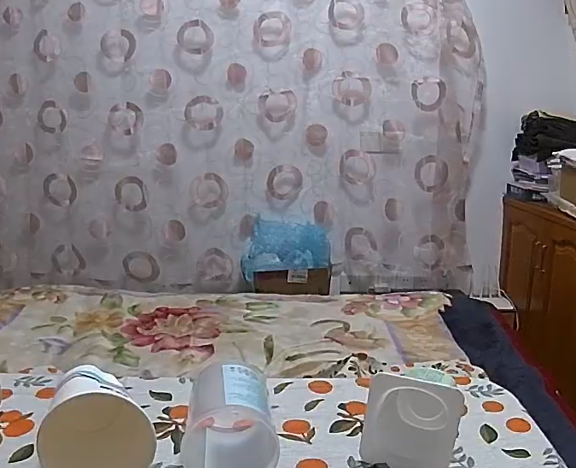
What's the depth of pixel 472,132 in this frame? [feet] 7 ft
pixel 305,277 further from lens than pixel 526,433 yep
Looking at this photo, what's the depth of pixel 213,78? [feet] 7 ft
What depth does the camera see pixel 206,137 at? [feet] 7 ft
